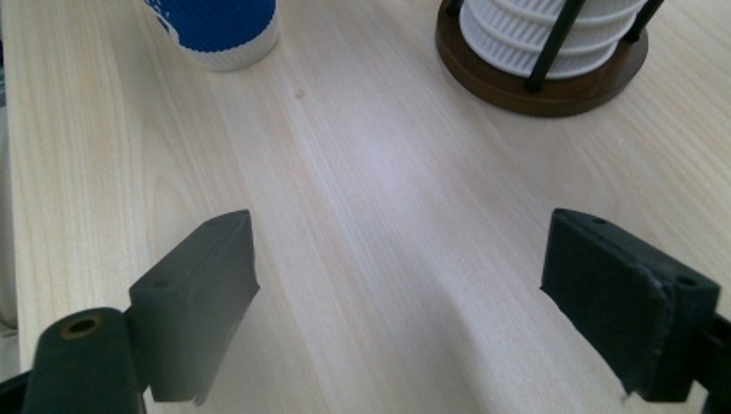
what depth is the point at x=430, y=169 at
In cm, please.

17.6 centimeters.

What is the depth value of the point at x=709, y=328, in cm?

6.4 centimeters.

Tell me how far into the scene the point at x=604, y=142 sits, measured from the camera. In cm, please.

17.9 centimeters.

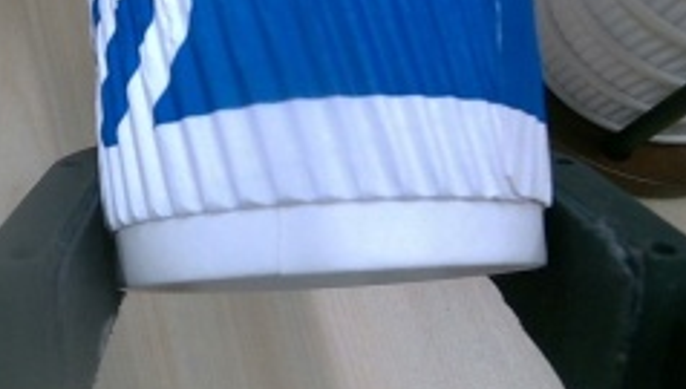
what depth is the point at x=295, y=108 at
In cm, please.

6.2 centimeters.

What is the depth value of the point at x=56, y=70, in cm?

20.0 centimeters.

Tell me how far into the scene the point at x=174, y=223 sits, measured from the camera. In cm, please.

6.5 centimeters.

